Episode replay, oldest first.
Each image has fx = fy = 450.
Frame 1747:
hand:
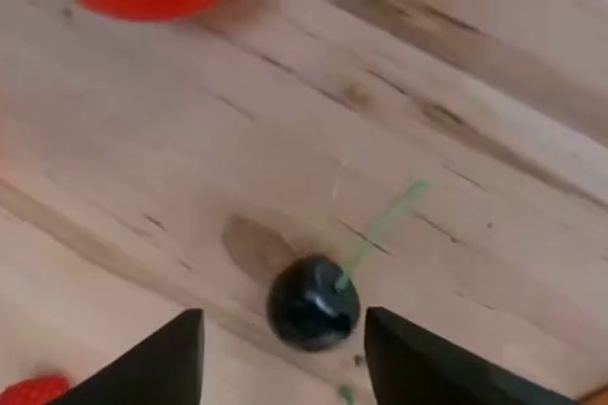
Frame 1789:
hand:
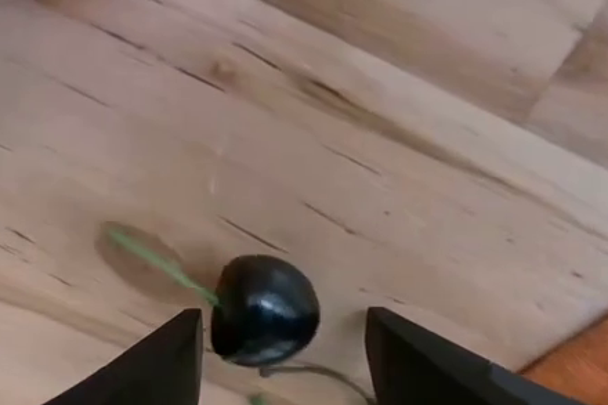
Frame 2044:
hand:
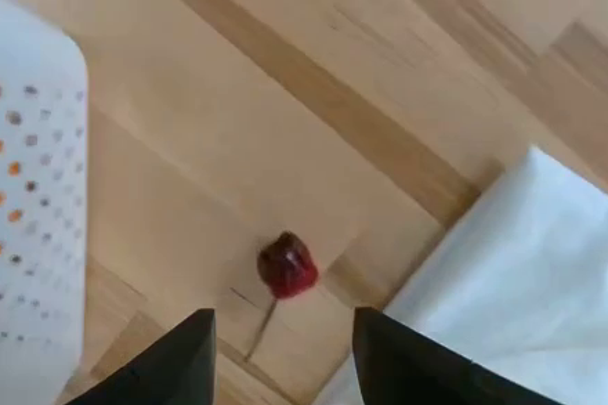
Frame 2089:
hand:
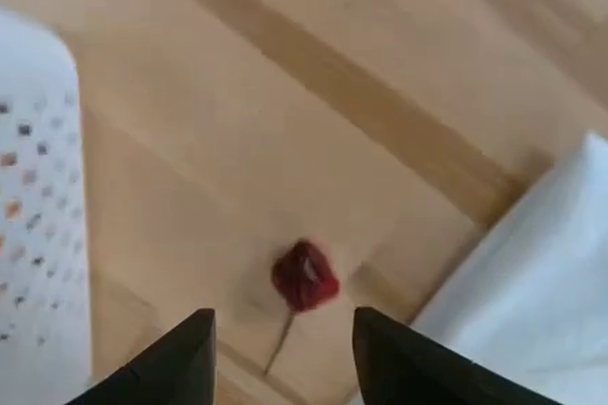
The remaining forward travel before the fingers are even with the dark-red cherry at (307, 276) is 2.3 centimeters.
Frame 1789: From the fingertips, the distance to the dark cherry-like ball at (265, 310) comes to 1.4 centimeters.
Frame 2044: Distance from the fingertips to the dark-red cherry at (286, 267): 3.8 centimeters.
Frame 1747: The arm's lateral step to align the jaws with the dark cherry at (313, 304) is 0.7 centimeters right.
